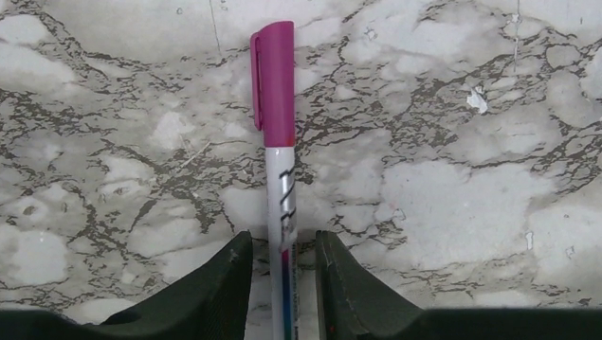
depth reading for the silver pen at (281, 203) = 14.1 cm
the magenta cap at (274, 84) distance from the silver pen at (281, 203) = 4.0 cm
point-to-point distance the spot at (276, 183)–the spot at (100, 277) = 7.6 cm
